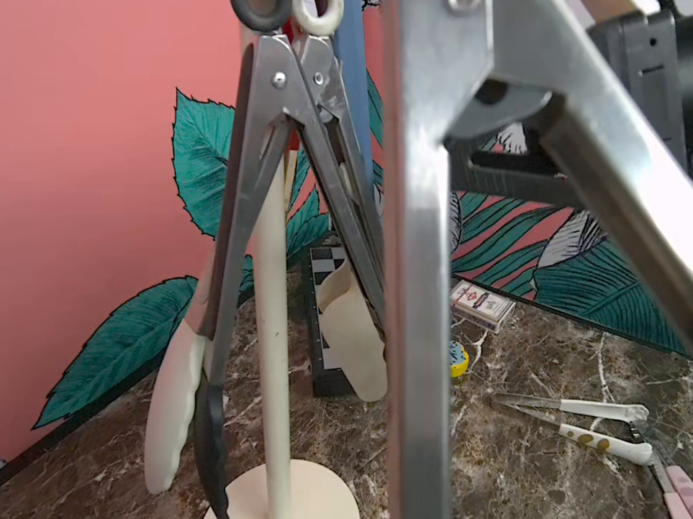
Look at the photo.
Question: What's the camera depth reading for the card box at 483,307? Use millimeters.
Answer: 677

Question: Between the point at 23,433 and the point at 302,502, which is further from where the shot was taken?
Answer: point at 23,433

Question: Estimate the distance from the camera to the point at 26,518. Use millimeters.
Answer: 454

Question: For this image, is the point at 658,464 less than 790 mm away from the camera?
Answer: yep

